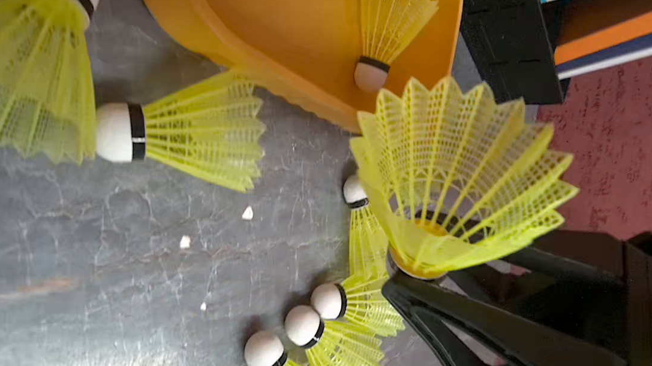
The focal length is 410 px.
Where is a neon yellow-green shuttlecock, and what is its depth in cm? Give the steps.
Pixel: (462, 171)
Opposite edges: (368, 196), (551, 138)
Size in pixels = √((551 − 368)² + (196 − 138)²) = 192 px
True size ≈ 6.0 cm
Depth = focal length × true size ÷ size in pixels = 410 × 6.0 ÷ 192 = 12.8 cm
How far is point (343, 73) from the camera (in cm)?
32.8
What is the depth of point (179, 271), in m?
0.245
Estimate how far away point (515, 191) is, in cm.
12.9
